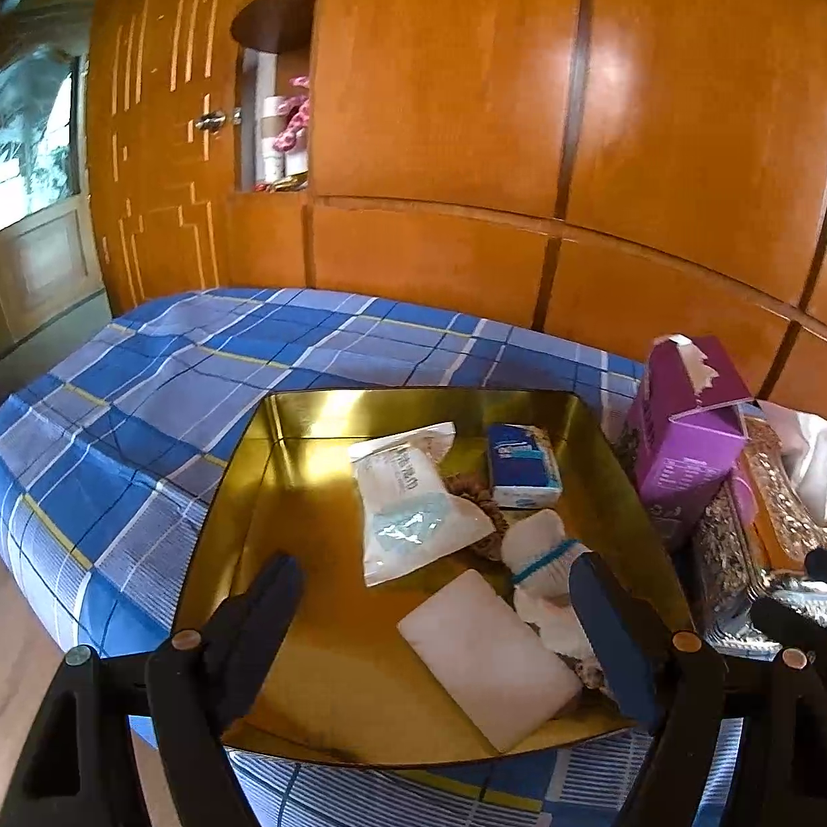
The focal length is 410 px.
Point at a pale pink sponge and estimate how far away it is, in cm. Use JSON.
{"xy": [489, 656], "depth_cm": 19.3}
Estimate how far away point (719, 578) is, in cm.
20.8
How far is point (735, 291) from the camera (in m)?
0.425
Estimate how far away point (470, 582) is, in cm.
22.5
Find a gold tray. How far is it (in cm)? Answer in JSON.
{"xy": [278, 444], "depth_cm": 34.8}
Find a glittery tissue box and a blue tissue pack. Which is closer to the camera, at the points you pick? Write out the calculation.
Glittery tissue box: pixel (782, 505), depth ≈ 18.5 cm
Blue tissue pack: pixel (523, 468), depth ≈ 30.6 cm
Depths: 18.5 < 30.6
Closer to the camera: glittery tissue box
